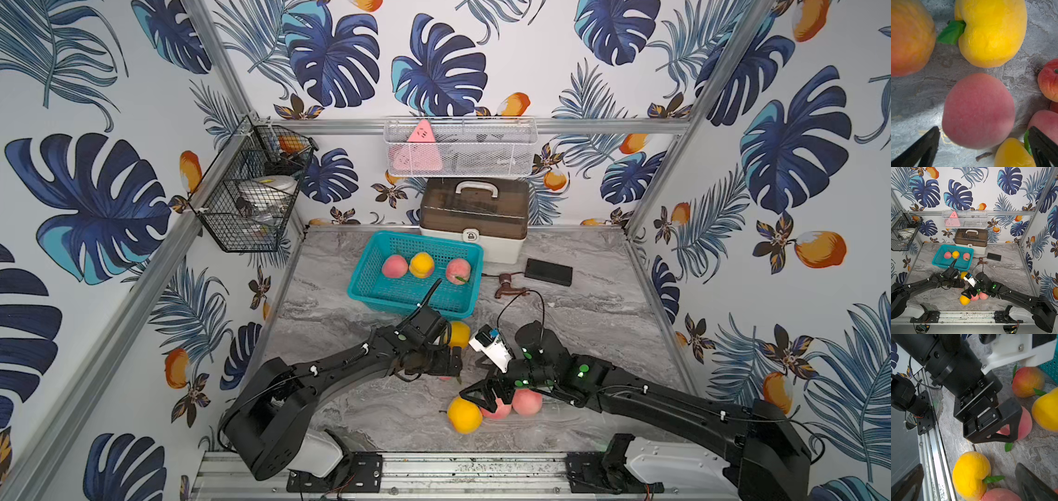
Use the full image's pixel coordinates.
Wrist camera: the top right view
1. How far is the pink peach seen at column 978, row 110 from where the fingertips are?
Roughly 3.3cm.
